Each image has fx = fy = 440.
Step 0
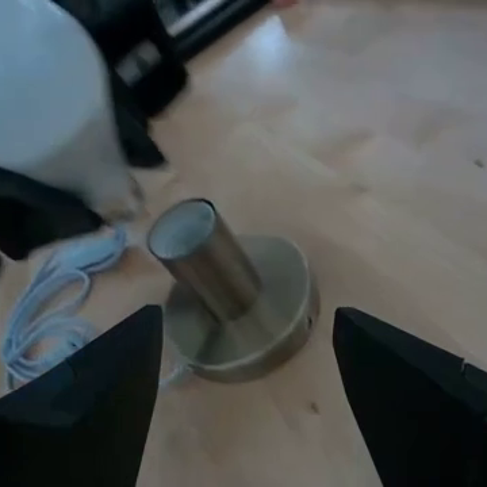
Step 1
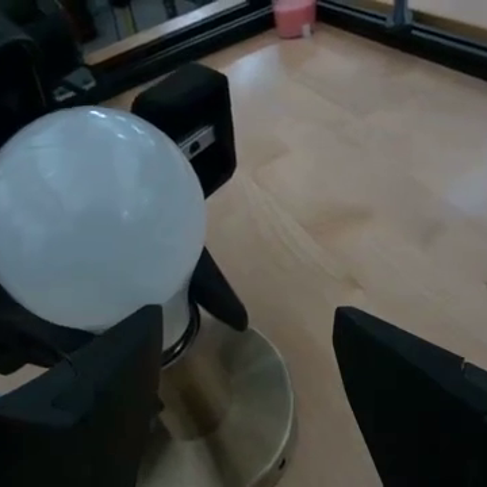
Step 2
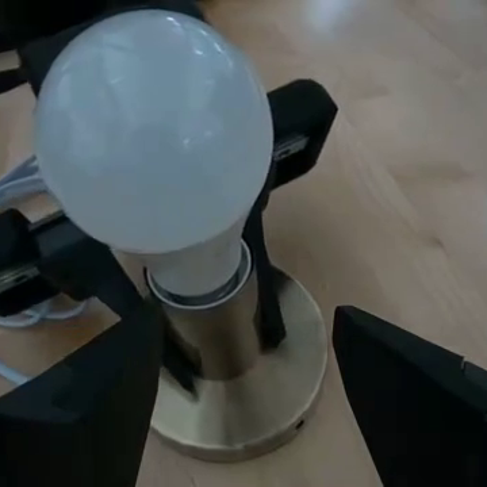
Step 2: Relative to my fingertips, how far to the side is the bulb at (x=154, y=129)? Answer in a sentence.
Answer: The left/right gap between the gripper fingers and the bulb at (x=154, y=129) measures 2.1 cm to the left.
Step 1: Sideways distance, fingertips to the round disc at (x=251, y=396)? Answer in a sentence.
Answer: The off-center distance of the round disc at (x=251, y=396) from the gripper centerline is 1.1 cm to the right.
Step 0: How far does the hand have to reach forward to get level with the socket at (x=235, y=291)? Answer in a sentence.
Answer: The socket at (x=235, y=291) lies ahead of the gripper tips, along the gripper axis, by 11.7 cm.
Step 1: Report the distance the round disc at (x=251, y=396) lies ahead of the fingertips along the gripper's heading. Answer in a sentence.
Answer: Depth-wise, along the approach, the round disc at (x=251, y=396) lies in front of the fingers by 7.1 cm.
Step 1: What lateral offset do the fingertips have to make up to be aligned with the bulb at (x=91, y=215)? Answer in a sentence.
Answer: Lining my fingers up with the bulb at (x=91, y=215) takes a sideways move of 3.8 cm to the left.
